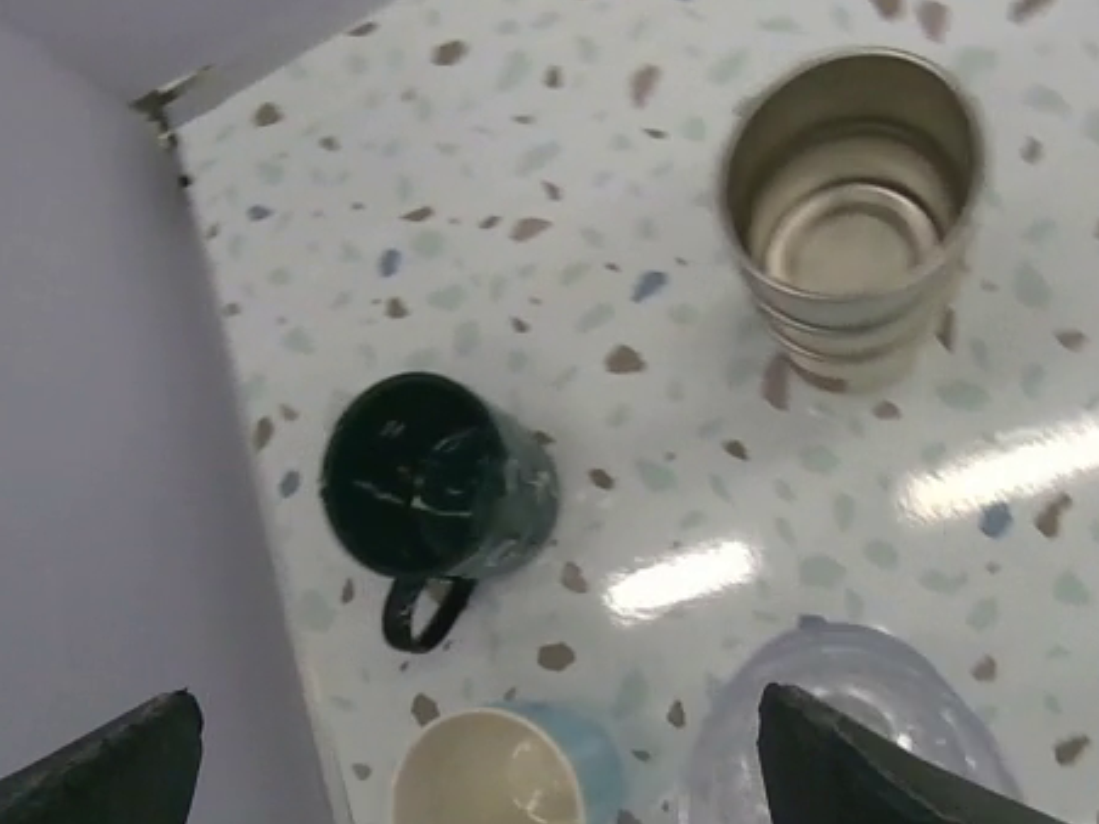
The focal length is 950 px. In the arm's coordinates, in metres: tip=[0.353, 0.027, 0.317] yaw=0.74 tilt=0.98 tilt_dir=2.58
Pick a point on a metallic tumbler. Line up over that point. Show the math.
Metallic tumbler: at (852, 210)
Where the gripper would land: (753, 656)
Offset right in the picture ≈ 0.052 m
Offset up in the picture ≈ 0.167 m
Picture right, in the arm's axes = (cos(yaw), sin(yaw)) = (cos(0.74), sin(0.74)) = (0.738, 0.674)
Picture up, in the arm's axes = (-sin(yaw), cos(yaw)) = (-0.674, 0.738)
Move = offset right × picture right + offset up × picture up = 0.052 × (0.738, 0.674) + 0.167 × (-0.674, 0.738) = (-0.074, 0.158) m
Goal = tip + move = (0.353, 0.027) + (-0.074, 0.158) = (0.279, 0.185) m
Distance to move = √((-0.074)² + 0.158²) = 0.174 m
Lined up before the move (within 0.02 m)? 0.174 ≥ 0.02, so no
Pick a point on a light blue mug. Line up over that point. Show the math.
Light blue mug: at (499, 820)
Where the gripper would land: (753, 656)
Offset right in the picture ≈ -0.108 m
Offset up in the picture ≈ -0.074 m
Picture right, in the arm's axes = (cos(yaw), sin(yaw)) = (cos(0.74), sin(0.74)) = (0.738, 0.674)
Picture up, in the arm's axes = (-sin(yaw), cos(yaw)) = (-0.674, 0.738)
Move = offset right × picture right + offset up × picture up = -0.108 × (0.738, 0.674) + (-0.074) × (-0.674, 0.738) = (-0.030, -0.127) m
Goal = tip + move = (0.353, 0.027) + (-0.030, -0.127) = (0.323, -0.100) m
Distance to move = √((-0.030)² + (-0.127)²) = 0.130 m
Lined up before the move (within 0.02 m)? 0.130 ≥ 0.02, so no
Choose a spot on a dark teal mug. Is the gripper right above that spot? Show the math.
Dark teal mug: at (434, 477)
Where the gripper would land: (753, 656)
Offset right in the picture ≈ -0.157 m
Offset up in the picture ≈ 0.089 m
Picture right, in the arm's axes = (cos(yaw), sin(yaw)) = (cos(0.74), sin(0.74)) = (0.738, 0.674)
Picture up, in the arm's axes = (-sin(yaw), cos(yaw)) = (-0.674, 0.738)
Move = offset right × picture right + offset up × picture up = -0.157 × (0.738, 0.674) + 0.089 × (-0.674, 0.738) = (-0.176, -0.040) m
Goal = tip + move = (0.353, 0.027) + (-0.176, -0.040) = (0.177, -0.013) m
Distance to move = √((-0.176)² + (-0.040)²) = 0.180 m
Lined up (within 0.02 m)? 0.180 ≥ 0.02, so no
